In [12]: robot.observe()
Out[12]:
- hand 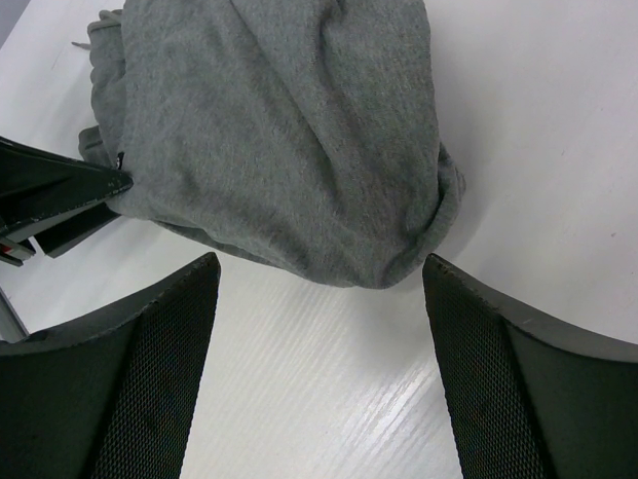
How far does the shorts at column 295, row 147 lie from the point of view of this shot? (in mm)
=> approximately 203 millimeters
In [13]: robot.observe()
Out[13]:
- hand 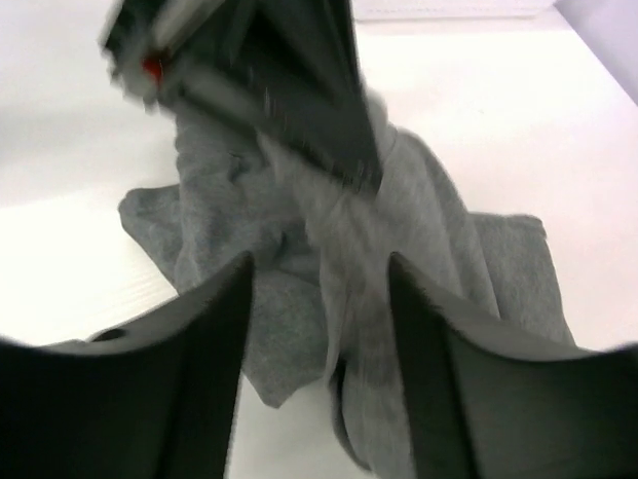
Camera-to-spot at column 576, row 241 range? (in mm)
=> approximately 395 millimeters
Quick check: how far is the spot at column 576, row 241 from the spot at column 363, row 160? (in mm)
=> approximately 336 millimeters
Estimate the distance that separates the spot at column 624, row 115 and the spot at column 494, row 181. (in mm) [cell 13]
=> approximately 237 millimeters
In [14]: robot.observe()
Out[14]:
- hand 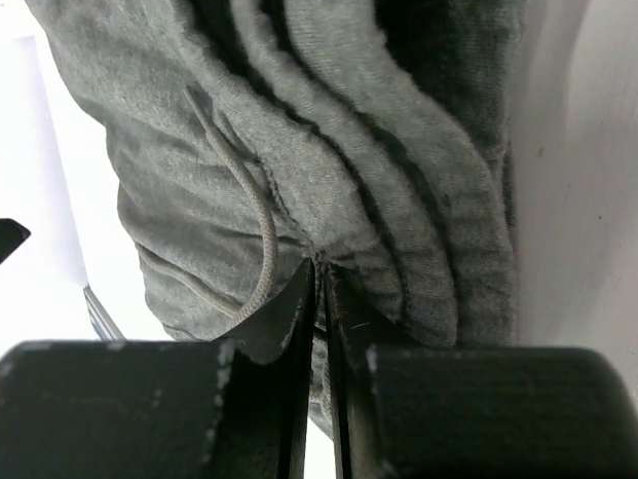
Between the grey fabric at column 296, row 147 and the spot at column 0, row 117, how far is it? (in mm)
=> approximately 650 millimeters
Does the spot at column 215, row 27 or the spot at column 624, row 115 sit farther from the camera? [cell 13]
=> the spot at column 624, row 115
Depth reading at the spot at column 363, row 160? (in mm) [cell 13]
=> approximately 157 millimeters
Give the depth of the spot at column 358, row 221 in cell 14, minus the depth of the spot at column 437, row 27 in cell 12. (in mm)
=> -171 millimeters
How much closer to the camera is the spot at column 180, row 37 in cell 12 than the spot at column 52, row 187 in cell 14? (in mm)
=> 376 millimeters
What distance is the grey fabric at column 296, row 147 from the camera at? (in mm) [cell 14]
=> approximately 126 millimeters
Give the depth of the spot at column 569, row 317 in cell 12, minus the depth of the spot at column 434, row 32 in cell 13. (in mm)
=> -287 millimeters
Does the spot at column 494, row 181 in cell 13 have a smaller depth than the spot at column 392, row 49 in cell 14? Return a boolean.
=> false
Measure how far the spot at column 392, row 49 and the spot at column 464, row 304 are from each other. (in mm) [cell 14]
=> approximately 81 millimeters
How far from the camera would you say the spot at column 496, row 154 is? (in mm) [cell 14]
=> approximately 115 millimeters
